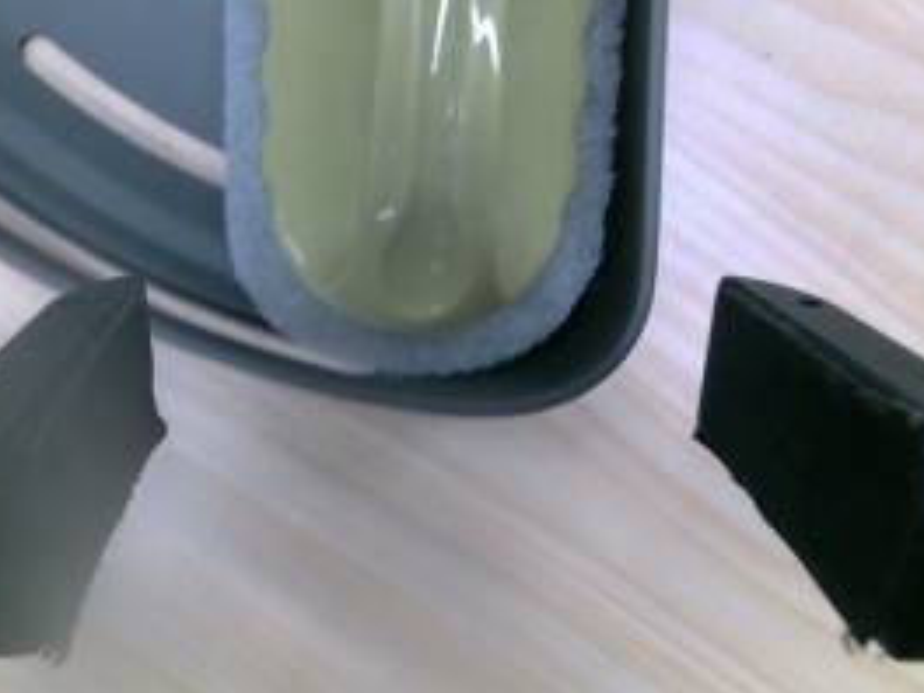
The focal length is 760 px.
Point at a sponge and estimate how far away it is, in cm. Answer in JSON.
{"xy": [407, 316], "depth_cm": 14.7}
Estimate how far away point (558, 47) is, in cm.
14.3
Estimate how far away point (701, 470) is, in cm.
19.3
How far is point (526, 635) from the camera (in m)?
0.201
